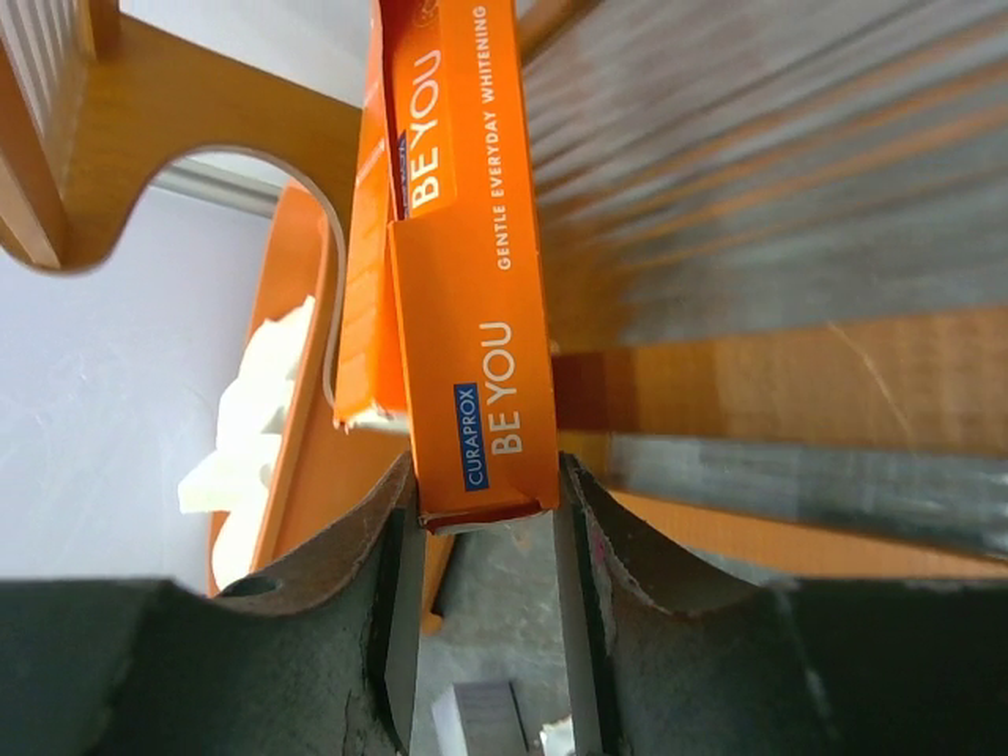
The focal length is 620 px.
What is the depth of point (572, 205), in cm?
37.0
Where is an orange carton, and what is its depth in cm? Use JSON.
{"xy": [463, 232], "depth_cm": 12.7}
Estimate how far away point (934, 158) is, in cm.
23.7
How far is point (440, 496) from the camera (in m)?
0.124
